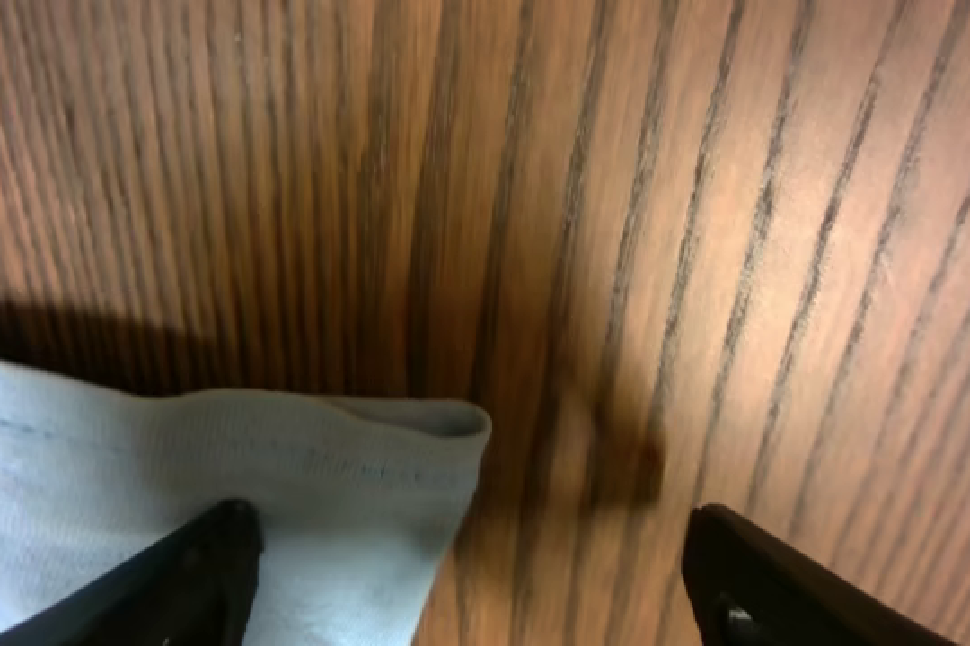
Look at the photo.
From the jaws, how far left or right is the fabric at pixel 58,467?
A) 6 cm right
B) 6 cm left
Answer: B
